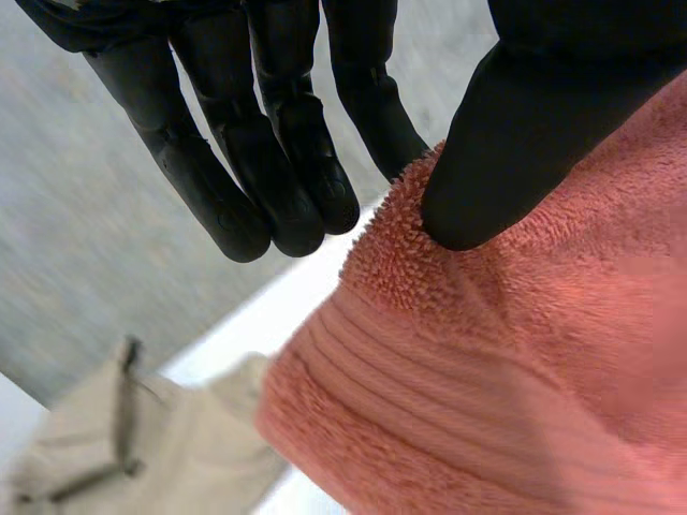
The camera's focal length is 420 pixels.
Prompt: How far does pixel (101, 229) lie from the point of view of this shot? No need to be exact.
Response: around 24 inches

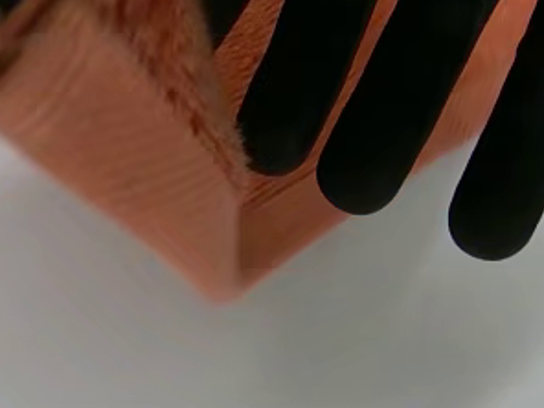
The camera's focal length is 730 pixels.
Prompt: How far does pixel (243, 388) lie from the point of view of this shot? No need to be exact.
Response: around 8 inches

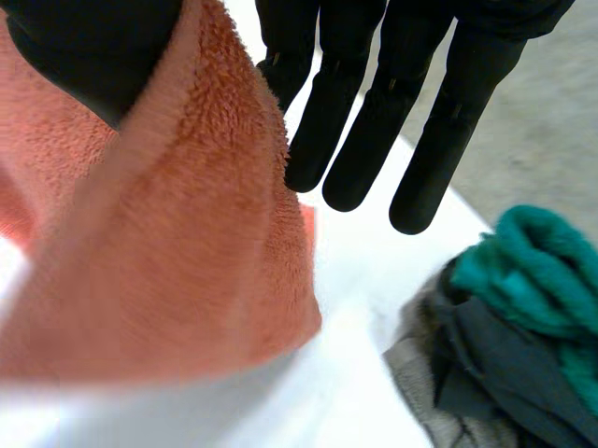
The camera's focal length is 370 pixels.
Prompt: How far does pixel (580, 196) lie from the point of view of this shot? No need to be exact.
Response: around 22 inches

